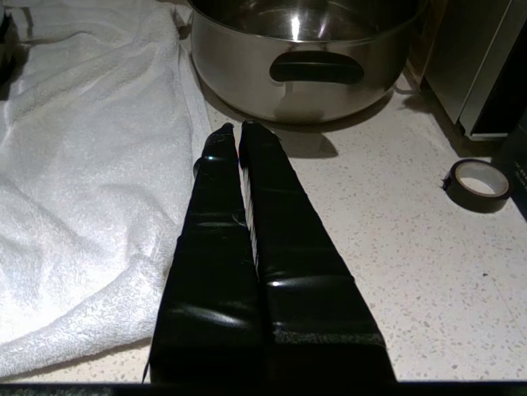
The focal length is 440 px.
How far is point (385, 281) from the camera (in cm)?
34.4
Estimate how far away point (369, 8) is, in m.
0.528
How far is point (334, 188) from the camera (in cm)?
41.0
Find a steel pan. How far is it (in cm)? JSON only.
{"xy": [305, 25], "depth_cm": 55.9}
